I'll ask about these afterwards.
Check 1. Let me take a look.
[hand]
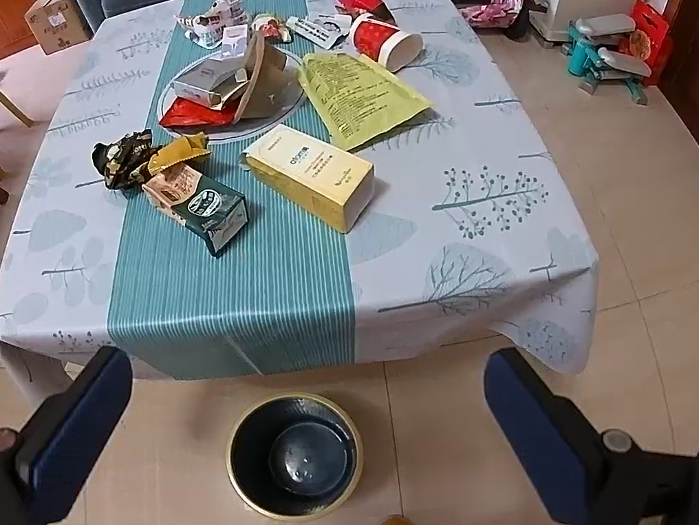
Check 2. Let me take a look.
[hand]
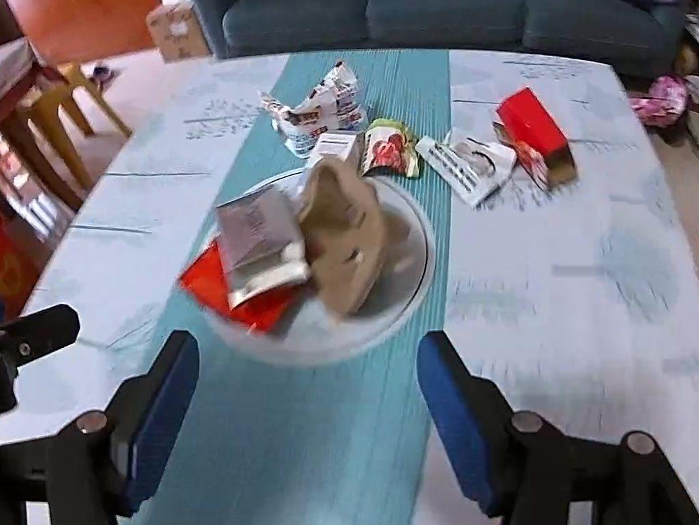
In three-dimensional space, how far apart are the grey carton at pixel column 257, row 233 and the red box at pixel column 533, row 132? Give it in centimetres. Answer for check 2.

About 26.0 cm.

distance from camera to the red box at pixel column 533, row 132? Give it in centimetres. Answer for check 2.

Close to 33.6 cm.

